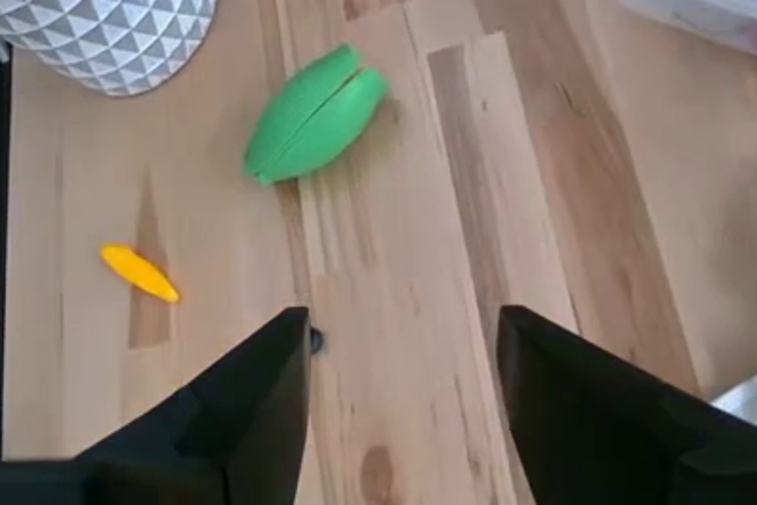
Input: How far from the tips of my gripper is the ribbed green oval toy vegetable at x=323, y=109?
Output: 224 millimeters
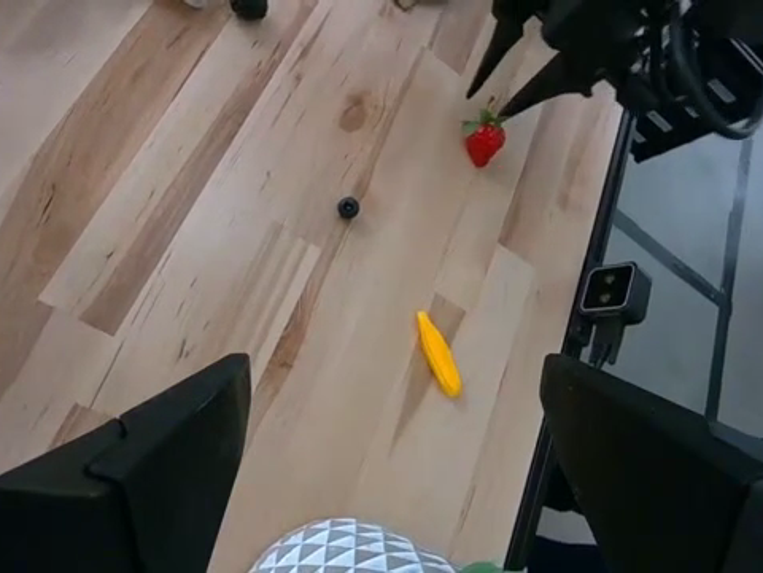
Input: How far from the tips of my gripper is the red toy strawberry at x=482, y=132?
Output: 363 millimeters
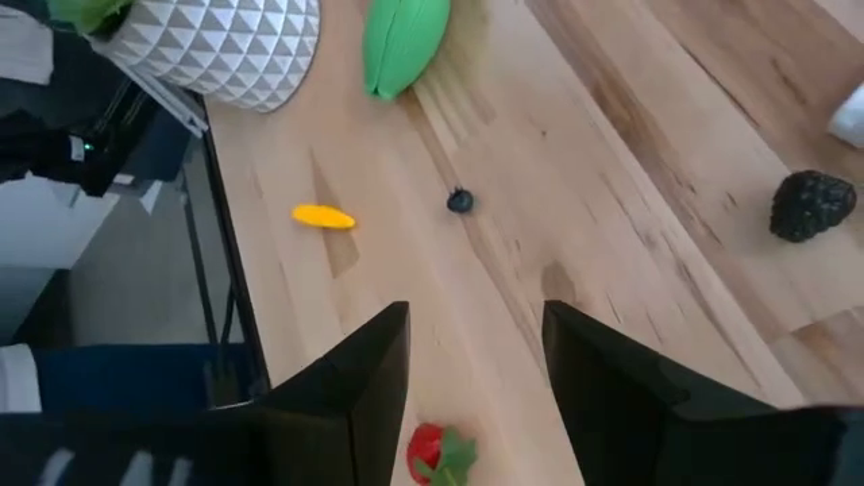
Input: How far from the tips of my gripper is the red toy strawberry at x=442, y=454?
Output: 149 millimeters
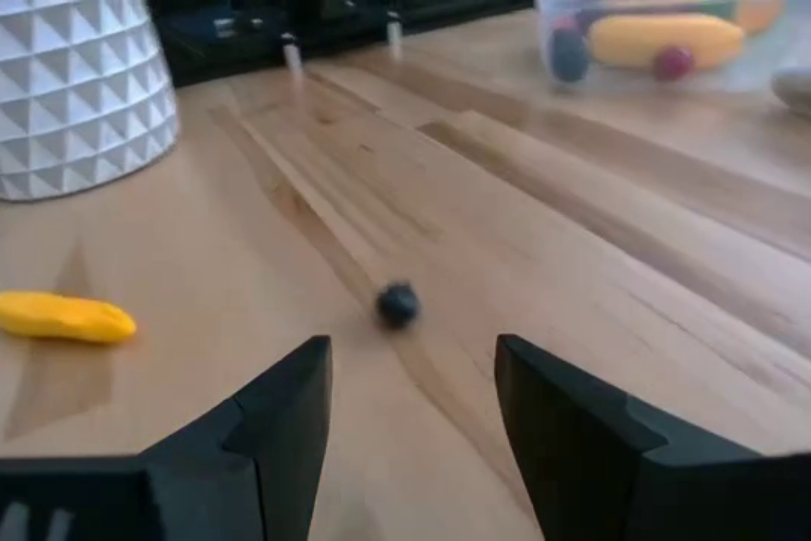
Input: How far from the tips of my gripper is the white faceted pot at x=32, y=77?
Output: 244 millimeters
